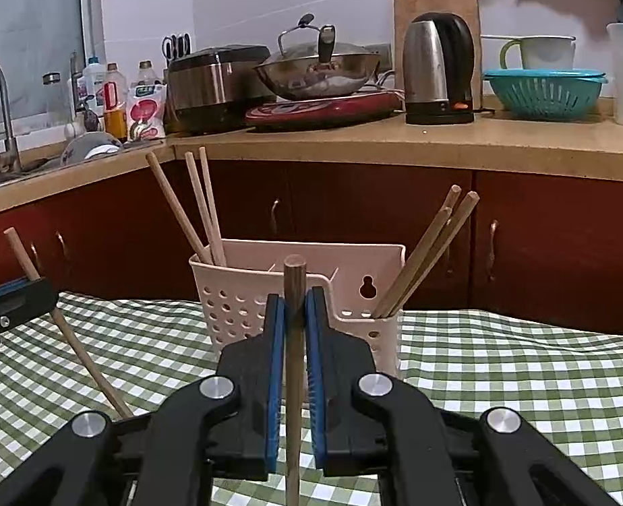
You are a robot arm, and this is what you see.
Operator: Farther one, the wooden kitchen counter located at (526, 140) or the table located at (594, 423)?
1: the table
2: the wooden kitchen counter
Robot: 2
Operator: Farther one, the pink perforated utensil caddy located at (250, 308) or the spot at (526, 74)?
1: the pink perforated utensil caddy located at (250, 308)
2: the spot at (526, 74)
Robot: 2
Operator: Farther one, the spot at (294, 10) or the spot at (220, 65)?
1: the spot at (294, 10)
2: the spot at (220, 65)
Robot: 1
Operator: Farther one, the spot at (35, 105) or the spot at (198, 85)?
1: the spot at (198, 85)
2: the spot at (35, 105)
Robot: 2
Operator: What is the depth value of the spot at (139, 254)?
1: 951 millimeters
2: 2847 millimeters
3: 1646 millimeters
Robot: 1
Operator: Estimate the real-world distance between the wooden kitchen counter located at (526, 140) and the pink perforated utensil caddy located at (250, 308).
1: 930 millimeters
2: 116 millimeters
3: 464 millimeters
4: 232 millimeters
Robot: 3
